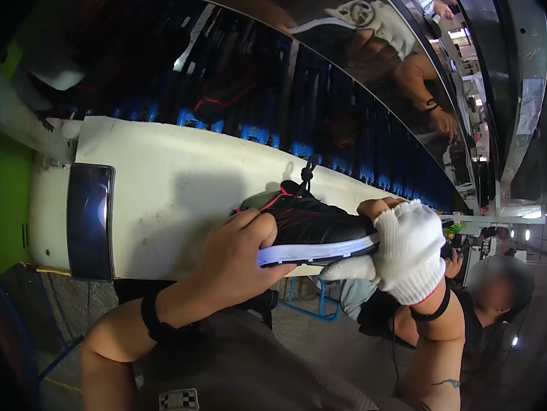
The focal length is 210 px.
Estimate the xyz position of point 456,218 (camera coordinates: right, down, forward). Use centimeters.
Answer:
(113.5, 8.5, 93.7)

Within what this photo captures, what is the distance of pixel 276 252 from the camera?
24.1 cm

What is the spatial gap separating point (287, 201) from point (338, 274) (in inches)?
4.92

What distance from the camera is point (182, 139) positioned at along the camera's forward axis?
0.297 m

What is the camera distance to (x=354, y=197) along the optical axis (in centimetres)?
53.7

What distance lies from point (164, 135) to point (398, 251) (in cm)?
34.2

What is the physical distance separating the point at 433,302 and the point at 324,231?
161 millimetres

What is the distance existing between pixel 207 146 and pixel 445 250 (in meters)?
0.920

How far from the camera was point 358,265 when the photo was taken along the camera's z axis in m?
0.193

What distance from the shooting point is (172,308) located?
0.193 meters

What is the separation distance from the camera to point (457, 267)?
22.59 inches

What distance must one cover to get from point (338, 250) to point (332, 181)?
0.308 metres

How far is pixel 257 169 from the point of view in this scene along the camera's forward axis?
14.69 inches

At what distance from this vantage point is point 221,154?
333mm

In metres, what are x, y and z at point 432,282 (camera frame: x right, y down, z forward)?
(0.166, 0.083, 0.164)

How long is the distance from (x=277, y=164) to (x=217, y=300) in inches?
10.74

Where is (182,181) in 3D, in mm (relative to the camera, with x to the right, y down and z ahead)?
(-142, -36, 302)

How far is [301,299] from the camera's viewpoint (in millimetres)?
1537
